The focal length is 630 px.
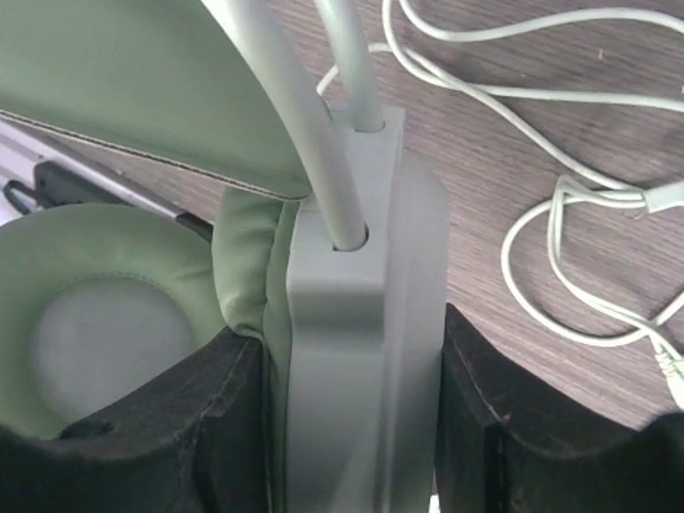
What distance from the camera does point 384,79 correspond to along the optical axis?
11.96 inches

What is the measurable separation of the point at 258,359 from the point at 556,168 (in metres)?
0.211

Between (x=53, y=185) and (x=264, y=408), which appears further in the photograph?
(x=53, y=185)

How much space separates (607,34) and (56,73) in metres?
0.223

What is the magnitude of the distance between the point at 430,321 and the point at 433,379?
1.0 cm

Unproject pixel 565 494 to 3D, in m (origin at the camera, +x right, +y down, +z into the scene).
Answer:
(0.017, 0.019, 0.049)

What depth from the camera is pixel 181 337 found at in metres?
0.191

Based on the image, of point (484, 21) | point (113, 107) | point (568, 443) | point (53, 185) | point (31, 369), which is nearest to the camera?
point (568, 443)

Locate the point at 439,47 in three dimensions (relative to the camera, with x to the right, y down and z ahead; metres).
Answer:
(0.045, -0.095, 0.283)

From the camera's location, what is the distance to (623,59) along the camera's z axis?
9.63 inches

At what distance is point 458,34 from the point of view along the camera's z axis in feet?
0.899

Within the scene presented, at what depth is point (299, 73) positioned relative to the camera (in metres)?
0.083

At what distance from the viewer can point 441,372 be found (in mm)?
110

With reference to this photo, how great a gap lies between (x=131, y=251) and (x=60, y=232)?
0.021 meters

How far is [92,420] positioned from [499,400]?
52 millimetres

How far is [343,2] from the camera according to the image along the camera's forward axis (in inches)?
3.81

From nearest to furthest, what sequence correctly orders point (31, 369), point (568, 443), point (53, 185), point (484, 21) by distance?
point (568, 443) < point (31, 369) < point (484, 21) < point (53, 185)

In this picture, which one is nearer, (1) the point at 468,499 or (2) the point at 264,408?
(1) the point at 468,499

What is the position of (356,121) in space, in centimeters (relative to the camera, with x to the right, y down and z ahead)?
(0.3, -2.3, 10.9)

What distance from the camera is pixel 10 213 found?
1.685 ft

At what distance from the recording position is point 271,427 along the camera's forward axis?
111mm

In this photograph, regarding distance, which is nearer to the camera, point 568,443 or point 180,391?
point 568,443
